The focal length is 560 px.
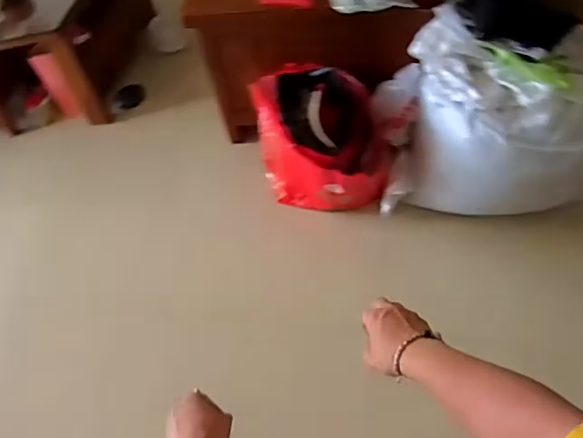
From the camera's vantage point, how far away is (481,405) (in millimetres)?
442

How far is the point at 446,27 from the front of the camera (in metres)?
1.31

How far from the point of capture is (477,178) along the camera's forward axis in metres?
1.38

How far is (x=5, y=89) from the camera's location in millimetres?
2091

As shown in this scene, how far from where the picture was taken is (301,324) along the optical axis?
5.240 ft

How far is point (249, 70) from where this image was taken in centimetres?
158.0

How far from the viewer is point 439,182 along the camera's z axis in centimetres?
149.3

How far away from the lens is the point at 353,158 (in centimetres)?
149.8

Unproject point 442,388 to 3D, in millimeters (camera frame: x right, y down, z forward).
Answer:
(143, 157, 496)

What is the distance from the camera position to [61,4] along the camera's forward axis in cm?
213.1
